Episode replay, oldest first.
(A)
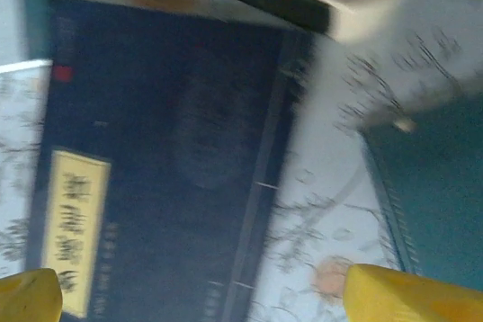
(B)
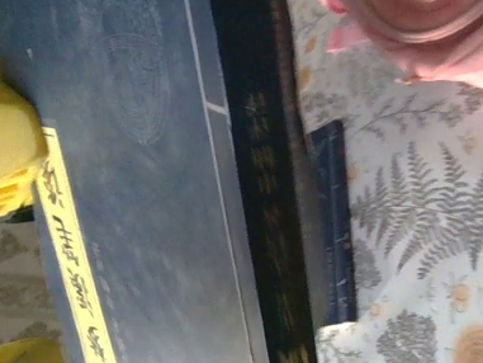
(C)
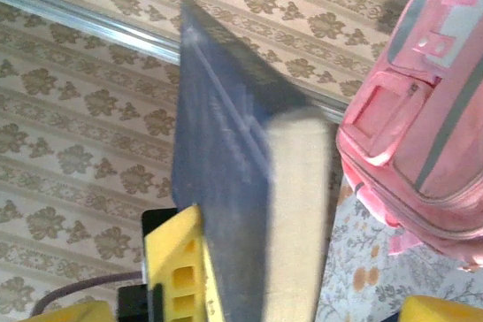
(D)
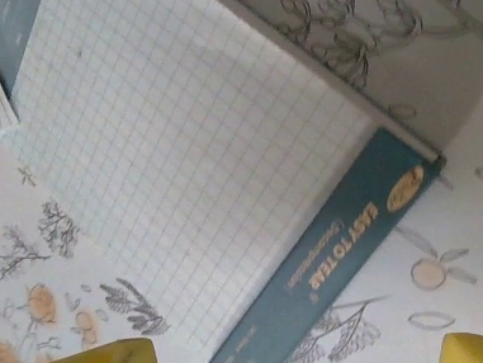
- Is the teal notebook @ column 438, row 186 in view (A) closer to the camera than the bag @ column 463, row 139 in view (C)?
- yes
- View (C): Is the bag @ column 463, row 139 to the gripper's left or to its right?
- right
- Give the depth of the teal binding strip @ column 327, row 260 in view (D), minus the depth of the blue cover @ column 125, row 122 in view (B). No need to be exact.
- 2 inches
